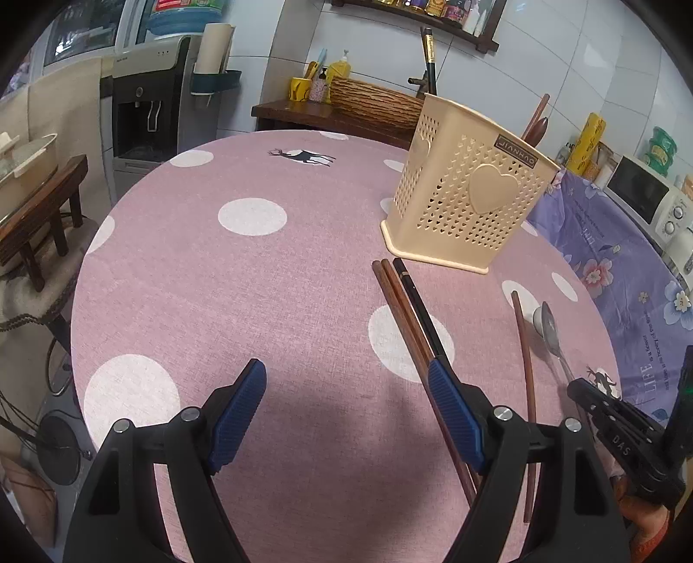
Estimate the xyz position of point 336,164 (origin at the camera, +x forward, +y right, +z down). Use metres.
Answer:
(0.395, -0.017, -0.203)

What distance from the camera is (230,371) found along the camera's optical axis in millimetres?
138

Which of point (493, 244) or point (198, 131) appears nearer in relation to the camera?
point (493, 244)

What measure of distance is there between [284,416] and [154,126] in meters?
0.89

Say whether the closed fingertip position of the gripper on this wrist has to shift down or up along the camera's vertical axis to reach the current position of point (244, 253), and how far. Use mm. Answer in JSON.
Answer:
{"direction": "up", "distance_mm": 66}

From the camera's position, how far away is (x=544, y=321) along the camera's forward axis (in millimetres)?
204

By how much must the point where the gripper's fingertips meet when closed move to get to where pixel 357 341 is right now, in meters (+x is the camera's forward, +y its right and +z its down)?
(0.047, 0.008, -0.001)

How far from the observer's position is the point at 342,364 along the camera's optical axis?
0.531 feet

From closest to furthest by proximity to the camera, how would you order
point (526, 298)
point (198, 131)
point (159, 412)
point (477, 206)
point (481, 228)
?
point (159, 412) → point (477, 206) → point (481, 228) → point (526, 298) → point (198, 131)

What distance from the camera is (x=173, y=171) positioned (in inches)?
10.85

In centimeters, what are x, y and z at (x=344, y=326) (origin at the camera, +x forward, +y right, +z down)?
(18.3, -0.2, 2.5)

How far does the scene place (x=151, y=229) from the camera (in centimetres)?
19.6

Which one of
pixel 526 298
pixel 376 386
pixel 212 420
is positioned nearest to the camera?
pixel 212 420

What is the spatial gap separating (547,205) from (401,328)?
911 millimetres

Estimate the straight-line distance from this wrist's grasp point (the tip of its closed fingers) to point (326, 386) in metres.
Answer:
0.03

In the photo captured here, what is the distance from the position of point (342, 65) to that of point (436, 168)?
1073 millimetres

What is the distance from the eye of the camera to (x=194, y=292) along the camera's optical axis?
0.17m

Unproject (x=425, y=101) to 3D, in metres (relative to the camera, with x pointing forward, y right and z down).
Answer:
(0.187, 0.071, -0.170)

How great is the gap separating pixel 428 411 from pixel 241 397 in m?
0.12

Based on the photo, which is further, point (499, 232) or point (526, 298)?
point (526, 298)

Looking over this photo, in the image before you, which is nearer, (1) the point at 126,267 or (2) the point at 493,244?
(1) the point at 126,267

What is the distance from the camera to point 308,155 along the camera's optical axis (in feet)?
1.31

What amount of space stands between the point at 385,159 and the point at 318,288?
402 millimetres

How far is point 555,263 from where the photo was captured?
16.07 inches

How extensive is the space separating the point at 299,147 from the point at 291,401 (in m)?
0.43

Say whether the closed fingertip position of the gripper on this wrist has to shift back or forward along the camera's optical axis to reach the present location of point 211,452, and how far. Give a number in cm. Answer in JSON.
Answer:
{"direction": "back", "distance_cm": 7.3}

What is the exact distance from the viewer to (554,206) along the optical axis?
730mm
